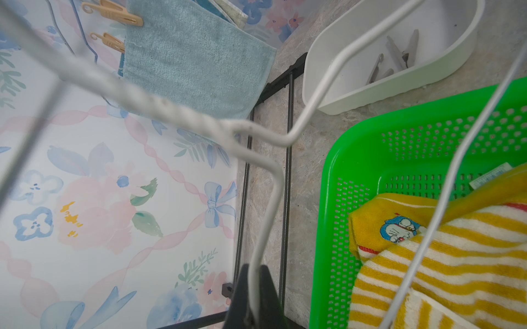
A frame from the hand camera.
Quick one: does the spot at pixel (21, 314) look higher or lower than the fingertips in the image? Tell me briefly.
The spot at pixel (21, 314) is lower in the image.
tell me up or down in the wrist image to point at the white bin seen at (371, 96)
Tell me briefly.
It's up.
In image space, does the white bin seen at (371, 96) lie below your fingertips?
No.
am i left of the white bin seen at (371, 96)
Yes
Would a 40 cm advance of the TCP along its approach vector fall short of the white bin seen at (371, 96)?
No
